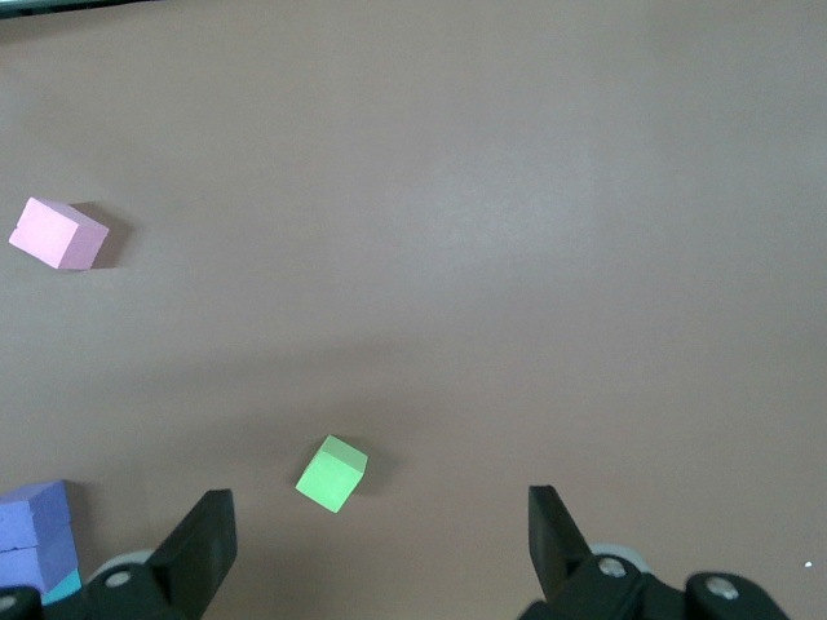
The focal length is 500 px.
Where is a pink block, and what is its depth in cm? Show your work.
Location: (56, 233)
Edges: (45, 261), (72, 208)
Apparent size = √((72 − 45)² + (261 − 208)²) = 59 px
Physical size ≈ 7.0 cm
Depth = focal length × physical size ÷ apparent size = 500 × 7.0 ÷ 59 = 59.3 cm
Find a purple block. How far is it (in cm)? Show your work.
Location: (35, 509)
Edges: (28, 486), (37, 545)
Apparent size = √((37 − 28)² + (545 − 486)²) = 60 px
Physical size ≈ 7.7 cm
Depth = focal length × physical size ÷ apparent size = 500 × 7.7 ÷ 60 = 64.2 cm
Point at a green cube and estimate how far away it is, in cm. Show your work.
Location: (334, 472)
Edges: (317, 501), (350, 445)
Apparent size = √((350 − 317)² + (501 − 445)²) = 65 px
Physical size ≈ 7.7 cm
Depth = focal length × physical size ÷ apparent size = 500 × 7.7 ÷ 65 = 59.2 cm
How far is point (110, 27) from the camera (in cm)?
61.5
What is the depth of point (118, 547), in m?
0.668
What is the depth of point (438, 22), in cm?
61.2
